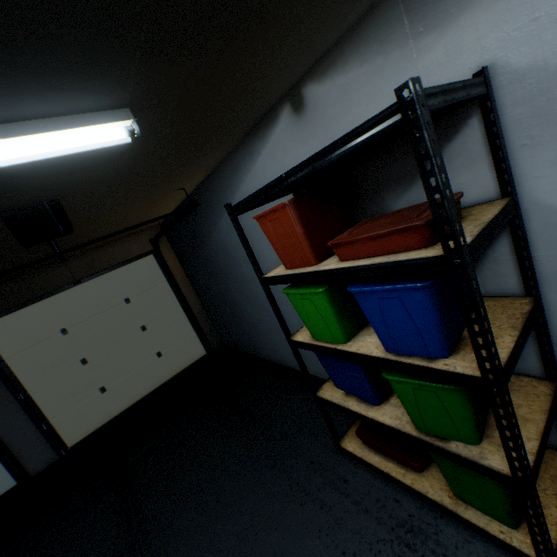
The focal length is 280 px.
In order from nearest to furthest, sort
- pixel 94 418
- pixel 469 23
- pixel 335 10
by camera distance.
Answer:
pixel 469 23
pixel 335 10
pixel 94 418

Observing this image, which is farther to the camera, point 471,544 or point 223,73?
point 471,544

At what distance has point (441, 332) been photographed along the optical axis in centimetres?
108

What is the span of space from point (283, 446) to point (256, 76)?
2.68 metres

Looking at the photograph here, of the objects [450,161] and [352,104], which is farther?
[352,104]

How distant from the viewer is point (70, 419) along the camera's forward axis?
3.97m

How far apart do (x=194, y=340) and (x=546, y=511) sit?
4.64 m

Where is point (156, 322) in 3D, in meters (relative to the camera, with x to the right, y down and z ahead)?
(-2.06, 0.74, 4.68)

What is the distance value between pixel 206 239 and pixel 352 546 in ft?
10.5

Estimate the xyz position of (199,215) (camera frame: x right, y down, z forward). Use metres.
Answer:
(-0.99, -0.79, 3.48)

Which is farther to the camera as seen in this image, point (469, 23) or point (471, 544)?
point (471, 544)

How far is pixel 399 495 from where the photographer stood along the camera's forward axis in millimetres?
1692

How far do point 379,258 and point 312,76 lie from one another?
3.84ft

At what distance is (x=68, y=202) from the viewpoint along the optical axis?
1.90m

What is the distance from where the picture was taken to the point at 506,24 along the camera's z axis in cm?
97

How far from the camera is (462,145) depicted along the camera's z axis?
47.9 inches

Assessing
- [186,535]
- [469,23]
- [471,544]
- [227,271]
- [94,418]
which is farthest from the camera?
[94,418]

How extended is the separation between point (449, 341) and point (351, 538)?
1.35 m

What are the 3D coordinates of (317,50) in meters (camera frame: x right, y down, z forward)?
(0.19, -1.13, 1.39)

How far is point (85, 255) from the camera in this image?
4207 mm

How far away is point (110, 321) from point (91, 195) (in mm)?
2956

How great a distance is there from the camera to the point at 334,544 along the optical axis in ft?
5.25

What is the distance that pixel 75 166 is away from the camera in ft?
4.76
